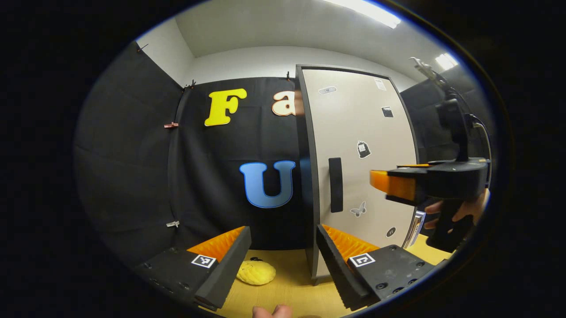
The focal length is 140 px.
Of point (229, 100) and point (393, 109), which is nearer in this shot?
point (393, 109)

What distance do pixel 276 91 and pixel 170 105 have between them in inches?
30.18

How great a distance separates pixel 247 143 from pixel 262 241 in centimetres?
68.8

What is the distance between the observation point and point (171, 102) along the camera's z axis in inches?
26.64

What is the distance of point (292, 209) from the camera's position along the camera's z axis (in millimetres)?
775

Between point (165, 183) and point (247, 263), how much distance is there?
67.5cm

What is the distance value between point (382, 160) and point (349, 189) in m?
0.140

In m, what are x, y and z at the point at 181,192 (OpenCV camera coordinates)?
(-0.608, 0.224, 0.691)

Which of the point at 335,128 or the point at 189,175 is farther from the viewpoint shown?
the point at 189,175

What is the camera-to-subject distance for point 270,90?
88.7 cm

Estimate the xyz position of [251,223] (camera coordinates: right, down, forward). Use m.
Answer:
(-0.176, 0.421, 0.748)

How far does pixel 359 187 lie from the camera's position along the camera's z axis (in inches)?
12.91

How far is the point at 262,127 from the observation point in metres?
0.828

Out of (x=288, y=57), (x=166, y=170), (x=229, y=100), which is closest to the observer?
(x=166, y=170)

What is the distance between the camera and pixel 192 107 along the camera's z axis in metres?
0.780

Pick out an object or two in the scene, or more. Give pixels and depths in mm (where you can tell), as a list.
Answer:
- yellow coaster (255, 272)
- handle (335, 185): 326 mm
- light wooden table (292, 287)
- door (358, 132): 339 mm

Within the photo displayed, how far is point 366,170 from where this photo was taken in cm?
33.0

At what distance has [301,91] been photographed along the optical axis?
36.3 cm
